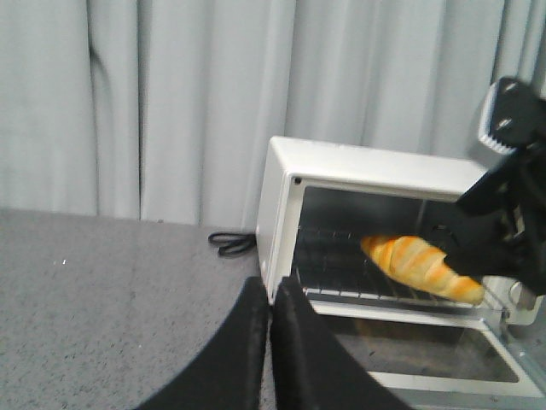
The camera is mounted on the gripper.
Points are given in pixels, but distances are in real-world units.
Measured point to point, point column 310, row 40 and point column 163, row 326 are 51.3 cm apart.
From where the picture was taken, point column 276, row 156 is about 54.5 cm away.
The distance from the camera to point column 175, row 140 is 72.2 cm.
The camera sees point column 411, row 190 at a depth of 48.0 cm.
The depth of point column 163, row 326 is 49.0 cm.
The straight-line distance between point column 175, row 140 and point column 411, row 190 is 41.4 cm.
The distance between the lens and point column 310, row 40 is 72.6 cm.
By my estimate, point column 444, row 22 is 71.3 cm from the camera.
